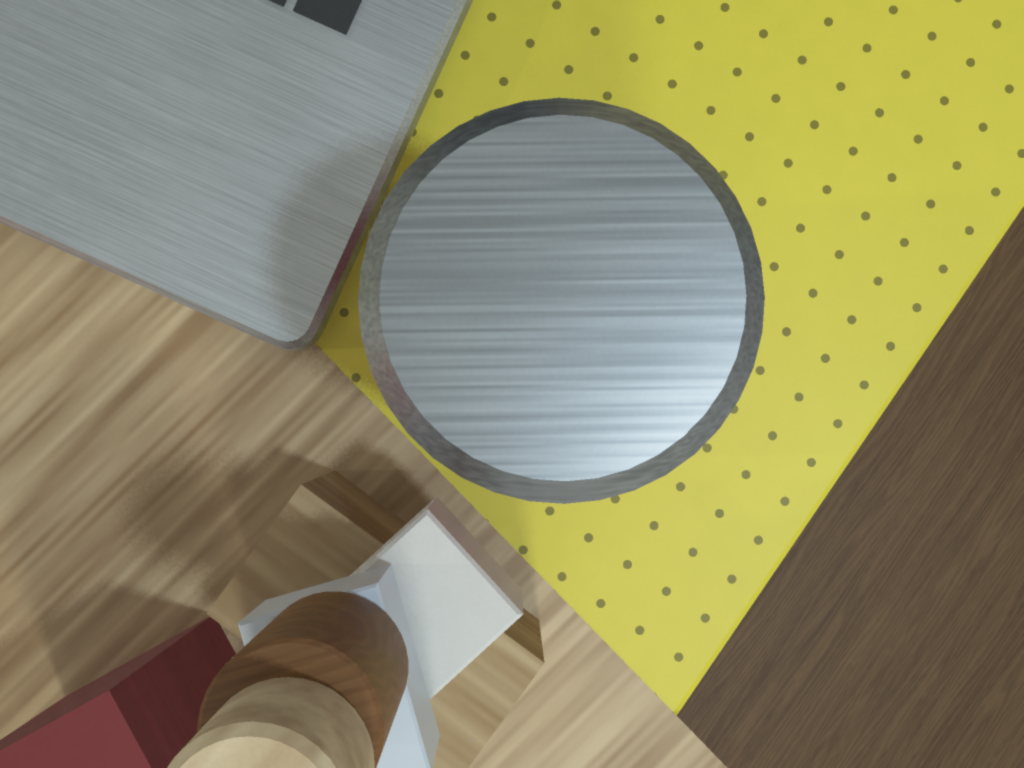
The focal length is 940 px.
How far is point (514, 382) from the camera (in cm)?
14.7
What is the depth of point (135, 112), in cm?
25.8
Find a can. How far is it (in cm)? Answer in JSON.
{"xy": [561, 300], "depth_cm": 14.8}
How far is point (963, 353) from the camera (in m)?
0.964
